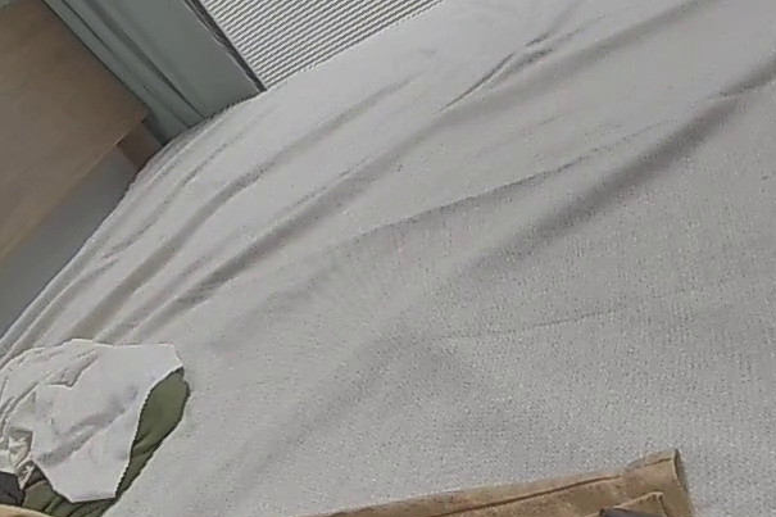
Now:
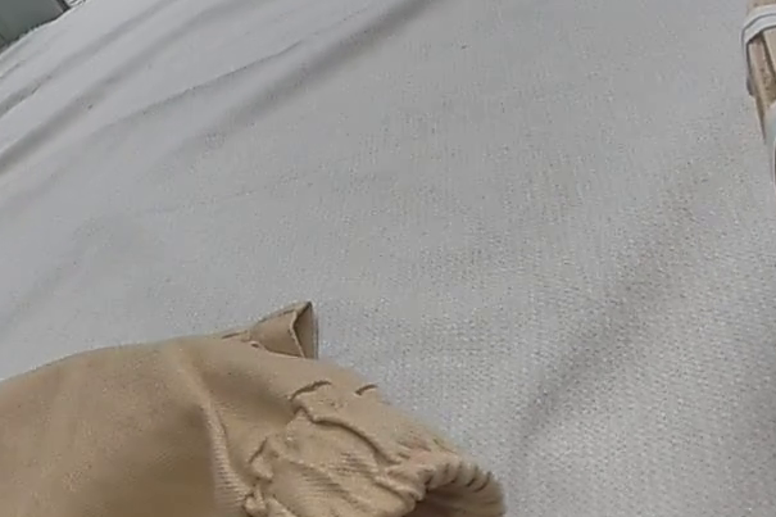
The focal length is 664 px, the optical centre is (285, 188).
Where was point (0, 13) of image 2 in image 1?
[197, 90]
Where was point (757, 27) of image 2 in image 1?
out of view
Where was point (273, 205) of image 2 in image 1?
[602, 340]
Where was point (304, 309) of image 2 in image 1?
[675, 457]
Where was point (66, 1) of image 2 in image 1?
[259, 79]
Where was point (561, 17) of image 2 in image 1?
out of view
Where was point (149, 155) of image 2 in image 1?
[433, 270]
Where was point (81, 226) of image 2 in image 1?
[369, 340]
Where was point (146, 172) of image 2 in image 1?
[435, 288]
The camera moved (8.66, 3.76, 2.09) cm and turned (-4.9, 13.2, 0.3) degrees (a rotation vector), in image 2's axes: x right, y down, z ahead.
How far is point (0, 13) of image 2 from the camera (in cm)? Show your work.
Same point in image 1: (197, 90)
Lens distortion: too large to triangulate
Estimated depth ~ 130.0 cm
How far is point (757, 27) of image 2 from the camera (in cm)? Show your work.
Same point in image 1: out of view, so can't triangulate
Estimated depth ~ 10.6 cm
